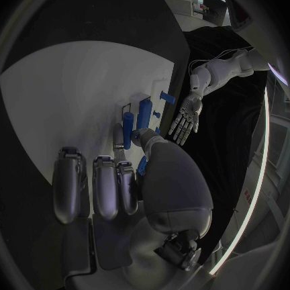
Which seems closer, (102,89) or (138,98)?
(102,89)

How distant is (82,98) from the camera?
7.4cm

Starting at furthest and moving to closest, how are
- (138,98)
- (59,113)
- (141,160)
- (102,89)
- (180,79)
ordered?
1. (180,79)
2. (141,160)
3. (138,98)
4. (102,89)
5. (59,113)

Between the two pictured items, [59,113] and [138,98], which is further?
[138,98]

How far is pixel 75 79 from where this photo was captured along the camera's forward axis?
60mm

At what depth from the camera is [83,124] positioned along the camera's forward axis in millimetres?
86

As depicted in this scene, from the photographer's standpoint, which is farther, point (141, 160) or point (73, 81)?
point (141, 160)

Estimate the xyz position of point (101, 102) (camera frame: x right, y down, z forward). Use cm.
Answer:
(-5.3, -4.2, 9.7)

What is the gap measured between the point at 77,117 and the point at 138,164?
277 millimetres

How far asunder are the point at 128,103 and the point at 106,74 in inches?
1.99

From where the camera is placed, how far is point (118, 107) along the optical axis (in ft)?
0.401

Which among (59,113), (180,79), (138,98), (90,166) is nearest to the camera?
(59,113)

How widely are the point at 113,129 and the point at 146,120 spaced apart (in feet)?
0.196

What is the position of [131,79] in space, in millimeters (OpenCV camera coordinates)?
(-20, -83, 128)

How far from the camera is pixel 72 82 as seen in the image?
5.9 cm

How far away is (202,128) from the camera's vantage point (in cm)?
69.2

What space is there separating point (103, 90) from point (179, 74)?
1.549ft

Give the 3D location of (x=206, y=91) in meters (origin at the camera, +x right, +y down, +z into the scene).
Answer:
(0.333, -0.228, 0.391)

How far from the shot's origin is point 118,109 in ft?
0.407

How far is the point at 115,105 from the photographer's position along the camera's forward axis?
0.122 metres

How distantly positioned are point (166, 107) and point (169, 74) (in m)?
0.163

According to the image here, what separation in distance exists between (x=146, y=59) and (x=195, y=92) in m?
0.360

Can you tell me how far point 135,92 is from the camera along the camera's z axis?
152 mm
